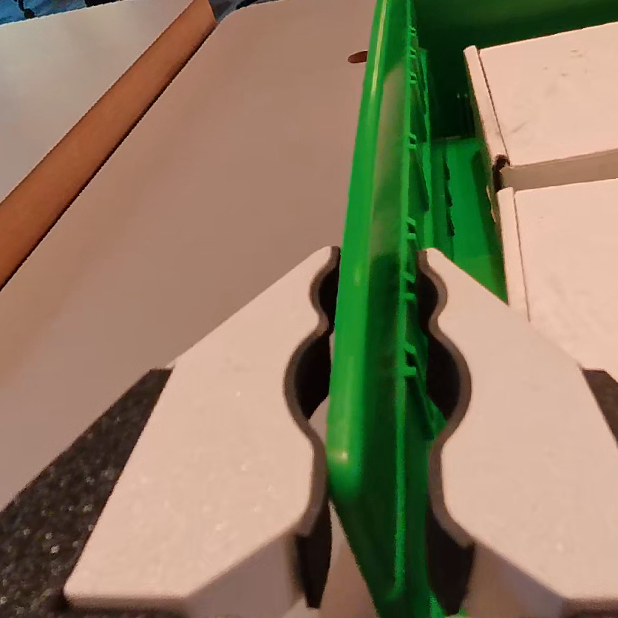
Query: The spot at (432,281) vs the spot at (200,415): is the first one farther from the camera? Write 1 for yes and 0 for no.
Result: 1
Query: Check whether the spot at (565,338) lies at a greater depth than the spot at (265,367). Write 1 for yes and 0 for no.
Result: 1
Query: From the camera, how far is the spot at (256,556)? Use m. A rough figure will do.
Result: 0.07 meters.
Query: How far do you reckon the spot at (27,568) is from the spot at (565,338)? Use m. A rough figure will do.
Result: 0.12 meters.
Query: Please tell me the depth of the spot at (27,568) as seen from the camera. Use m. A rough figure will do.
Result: 0.07 meters.
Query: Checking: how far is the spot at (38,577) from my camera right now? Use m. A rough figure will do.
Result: 0.07 meters.
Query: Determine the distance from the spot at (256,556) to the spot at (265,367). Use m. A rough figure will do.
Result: 0.03 meters.
